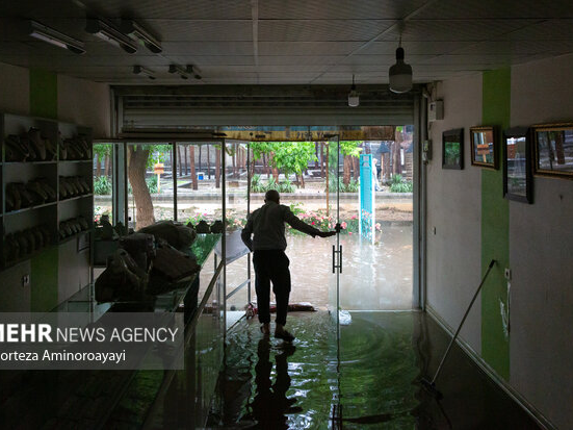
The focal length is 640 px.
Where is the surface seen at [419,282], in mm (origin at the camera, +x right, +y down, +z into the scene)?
(1663, 845, 8037)

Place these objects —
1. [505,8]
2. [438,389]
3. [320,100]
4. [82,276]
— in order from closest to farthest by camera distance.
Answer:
[505,8] → [438,389] → [82,276] → [320,100]

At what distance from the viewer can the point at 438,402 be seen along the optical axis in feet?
16.3

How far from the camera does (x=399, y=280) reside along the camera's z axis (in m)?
9.09

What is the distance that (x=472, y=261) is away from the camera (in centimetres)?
610

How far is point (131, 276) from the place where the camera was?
2.84 meters

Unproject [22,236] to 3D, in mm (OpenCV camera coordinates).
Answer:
(-2072, 171, 4993)

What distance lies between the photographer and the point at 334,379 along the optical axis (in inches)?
216

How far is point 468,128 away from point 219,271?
286cm

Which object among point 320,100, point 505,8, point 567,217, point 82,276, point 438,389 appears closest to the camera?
point 505,8

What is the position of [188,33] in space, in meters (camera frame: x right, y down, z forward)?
(-0.58, -1.08, 3.82)

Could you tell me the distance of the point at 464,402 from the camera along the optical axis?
4.97 m

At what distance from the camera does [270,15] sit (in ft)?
10.6

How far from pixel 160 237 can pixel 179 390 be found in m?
1.94

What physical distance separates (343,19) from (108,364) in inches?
82.0

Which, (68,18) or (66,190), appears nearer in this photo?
(68,18)

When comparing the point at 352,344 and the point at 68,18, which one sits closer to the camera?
the point at 68,18

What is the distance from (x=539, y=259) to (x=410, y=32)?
1929 mm

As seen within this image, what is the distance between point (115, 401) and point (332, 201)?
17.5 feet

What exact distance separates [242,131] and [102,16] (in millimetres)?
4687

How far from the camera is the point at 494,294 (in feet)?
18.1

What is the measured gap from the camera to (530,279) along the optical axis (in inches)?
186
